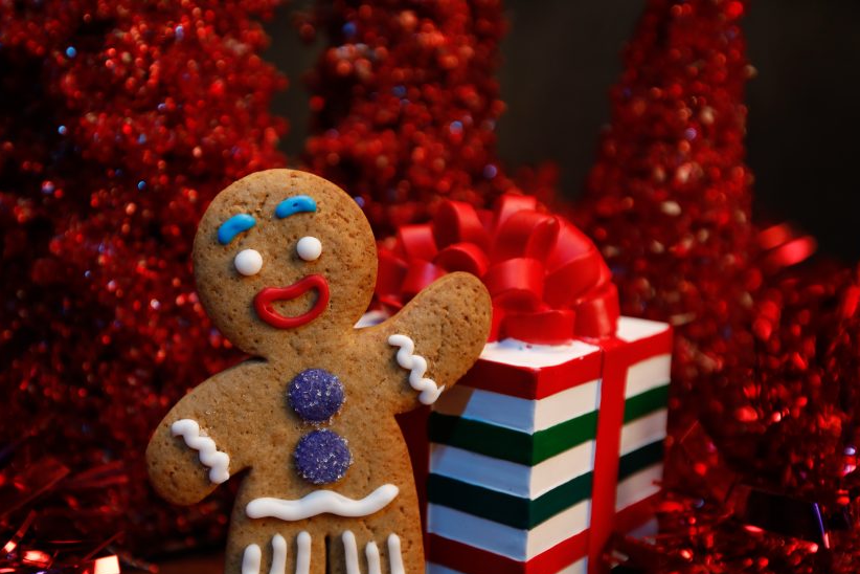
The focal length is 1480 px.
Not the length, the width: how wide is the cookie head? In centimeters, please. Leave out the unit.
5.1
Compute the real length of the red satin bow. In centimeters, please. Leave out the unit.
7.6
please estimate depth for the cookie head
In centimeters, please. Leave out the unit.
41.7
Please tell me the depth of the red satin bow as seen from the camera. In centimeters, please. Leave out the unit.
46.1
